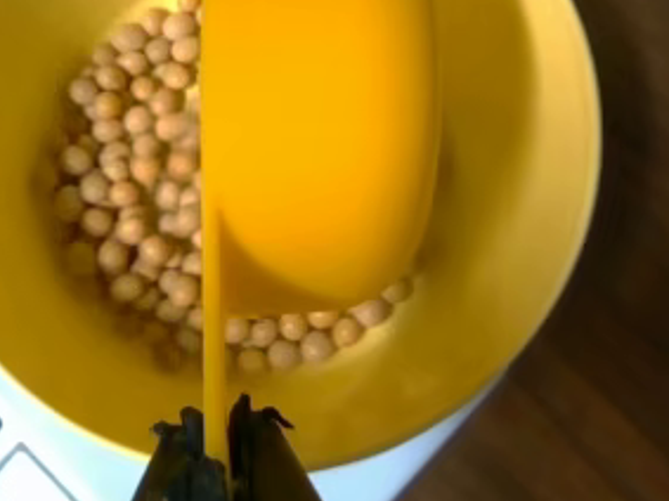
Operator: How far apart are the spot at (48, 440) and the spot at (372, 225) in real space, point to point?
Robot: It's about 121 mm.
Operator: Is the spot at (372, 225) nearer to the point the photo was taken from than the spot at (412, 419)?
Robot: yes
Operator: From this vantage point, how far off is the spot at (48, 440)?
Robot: About 181 mm from the camera.
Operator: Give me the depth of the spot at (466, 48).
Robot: The depth is 151 mm.
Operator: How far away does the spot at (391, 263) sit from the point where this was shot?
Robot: The camera is 104 mm from the spot at (391, 263).
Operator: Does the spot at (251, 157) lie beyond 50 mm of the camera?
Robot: yes
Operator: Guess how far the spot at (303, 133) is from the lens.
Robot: About 93 mm from the camera.
